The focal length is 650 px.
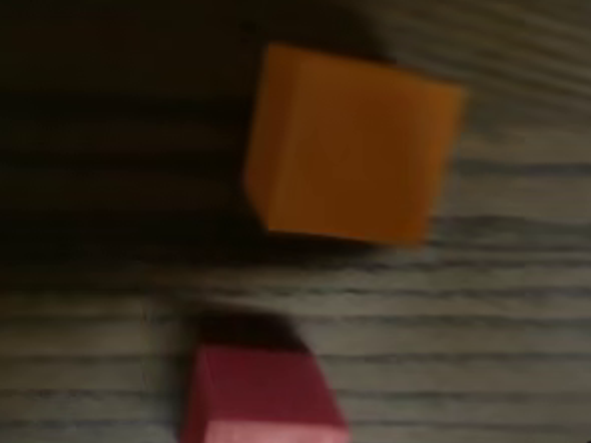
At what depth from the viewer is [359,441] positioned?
14.9 cm

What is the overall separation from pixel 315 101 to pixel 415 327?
0.07 m

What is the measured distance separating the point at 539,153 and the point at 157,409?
0.311 feet

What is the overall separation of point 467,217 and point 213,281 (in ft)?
0.18

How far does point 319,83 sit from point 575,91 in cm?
6.6

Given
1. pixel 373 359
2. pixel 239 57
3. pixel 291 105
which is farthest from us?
pixel 373 359

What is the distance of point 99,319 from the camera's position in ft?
0.41

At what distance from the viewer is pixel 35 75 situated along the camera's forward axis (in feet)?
0.35

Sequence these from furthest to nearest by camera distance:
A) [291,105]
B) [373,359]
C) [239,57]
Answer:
1. [373,359]
2. [239,57]
3. [291,105]

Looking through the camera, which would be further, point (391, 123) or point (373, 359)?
point (373, 359)

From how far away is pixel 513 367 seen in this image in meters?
0.15

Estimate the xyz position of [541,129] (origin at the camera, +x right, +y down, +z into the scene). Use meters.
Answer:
(0.049, -0.018, 0.133)

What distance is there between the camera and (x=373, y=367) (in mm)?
143

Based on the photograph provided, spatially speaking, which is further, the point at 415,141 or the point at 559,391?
the point at 559,391

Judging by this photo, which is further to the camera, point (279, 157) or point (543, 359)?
point (543, 359)

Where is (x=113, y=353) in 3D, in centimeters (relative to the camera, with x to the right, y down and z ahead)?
(-3.7, 2.7, 12.8)

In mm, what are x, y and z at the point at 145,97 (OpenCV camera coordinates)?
(-26, -22, 113)

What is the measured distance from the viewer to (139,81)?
0.11 metres

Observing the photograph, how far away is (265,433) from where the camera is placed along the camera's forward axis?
0.11m

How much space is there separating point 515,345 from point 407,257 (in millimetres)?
37

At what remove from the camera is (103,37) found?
0.11m

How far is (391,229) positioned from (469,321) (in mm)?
53

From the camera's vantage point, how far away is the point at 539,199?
13.9cm
